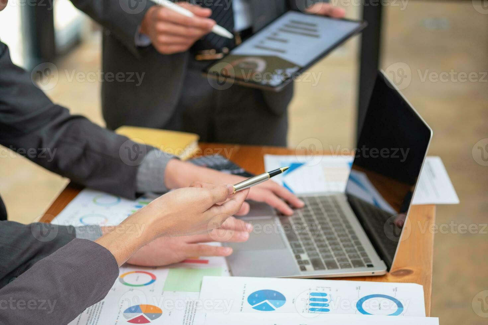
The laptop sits 1225 mm from the camera.
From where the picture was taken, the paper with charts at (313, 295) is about 1045 mm away.
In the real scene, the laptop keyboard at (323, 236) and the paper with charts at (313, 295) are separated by 136 mm, point to point.
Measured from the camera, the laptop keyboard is 1162 mm away.
